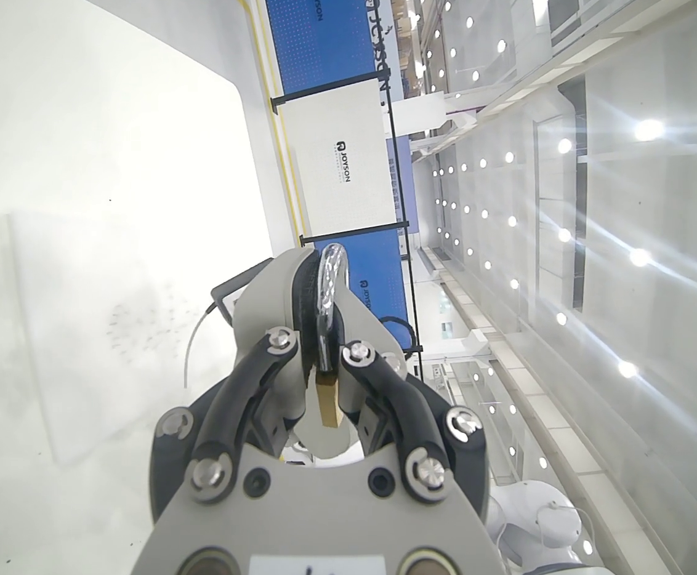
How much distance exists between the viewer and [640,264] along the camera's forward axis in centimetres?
483.9

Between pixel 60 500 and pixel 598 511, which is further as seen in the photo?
pixel 598 511

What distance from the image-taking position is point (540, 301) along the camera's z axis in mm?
7270

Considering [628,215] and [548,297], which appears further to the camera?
[548,297]

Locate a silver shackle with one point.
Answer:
(332,274)

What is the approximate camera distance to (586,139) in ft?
17.462

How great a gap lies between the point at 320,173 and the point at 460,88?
22.513 ft

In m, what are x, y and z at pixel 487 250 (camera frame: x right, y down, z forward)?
(3.957, -1.064, 8.598)

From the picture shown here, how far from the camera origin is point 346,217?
3148mm

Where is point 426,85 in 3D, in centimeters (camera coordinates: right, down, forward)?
(212.6, -547.9, 785.3)

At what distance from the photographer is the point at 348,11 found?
8.156 ft

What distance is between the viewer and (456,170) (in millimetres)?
8886

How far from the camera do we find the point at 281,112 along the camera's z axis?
286.3 cm

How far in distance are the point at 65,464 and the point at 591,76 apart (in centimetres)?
743.5

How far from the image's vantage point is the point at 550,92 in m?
5.802

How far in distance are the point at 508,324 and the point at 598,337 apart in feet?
7.826

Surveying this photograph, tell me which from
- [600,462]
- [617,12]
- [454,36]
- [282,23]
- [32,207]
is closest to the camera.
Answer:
[32,207]

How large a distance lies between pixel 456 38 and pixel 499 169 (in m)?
3.462
